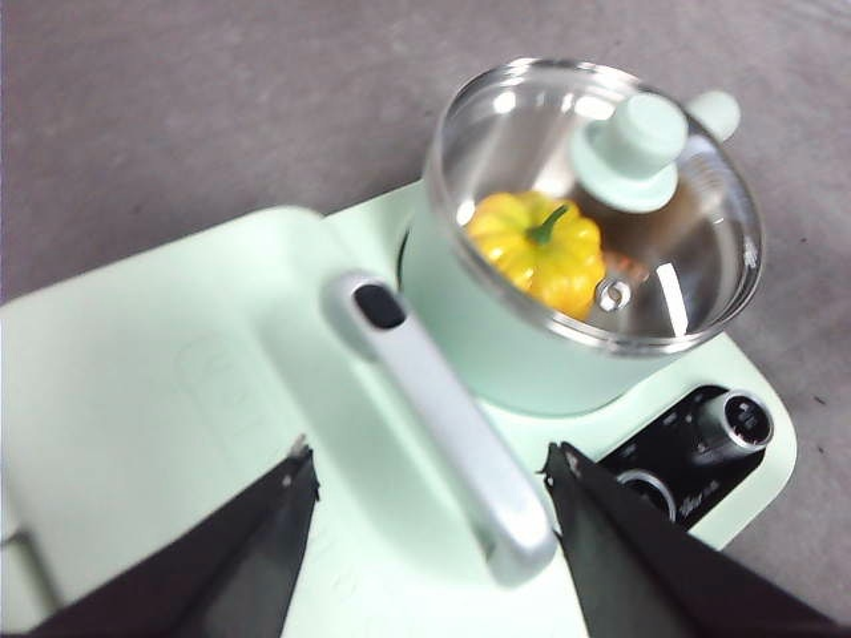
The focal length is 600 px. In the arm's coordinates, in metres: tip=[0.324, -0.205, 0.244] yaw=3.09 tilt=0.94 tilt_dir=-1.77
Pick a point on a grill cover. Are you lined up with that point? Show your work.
Grill cover: pixel (161, 400)
Spot straight below the gripper: (374, 578)
Offset right in the image ≈ -0.089 m
Offset up in the image ≈ 0.062 m
Image right, in the arm's axes = (cos(yaw), sin(yaw)) = (cos(3.09), sin(3.09)) = (-0.999, 0.052)
Image up, in the arm's axes = (-sin(yaw), cos(yaw)) = (-0.052, -0.999)
Move = offset right × image right + offset up × image up = -0.089 × (-0.999, 0.052) + 0.062 × (-0.052, -0.999) = (0.086, -0.067) m
Goal = tip + move = (0.324, -0.205) + (0.086, -0.067) = (0.410, -0.272) m
Length of the move = √(0.086² + (-0.067)²) = 0.109 m
Lined up (within 0.02 m)? 0.109 ≥ 0.02, so no
